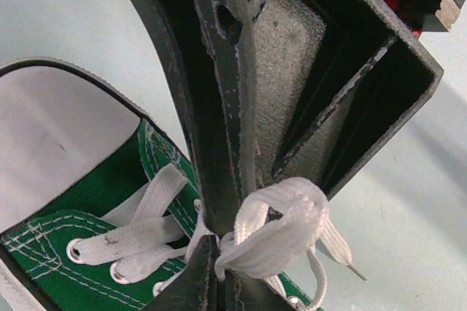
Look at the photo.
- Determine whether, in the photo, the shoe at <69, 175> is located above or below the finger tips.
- Above.
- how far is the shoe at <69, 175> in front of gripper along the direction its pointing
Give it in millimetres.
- 23 mm.
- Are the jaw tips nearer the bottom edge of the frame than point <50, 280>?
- No.
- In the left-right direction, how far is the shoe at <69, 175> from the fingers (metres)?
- 0.056 m to the left.
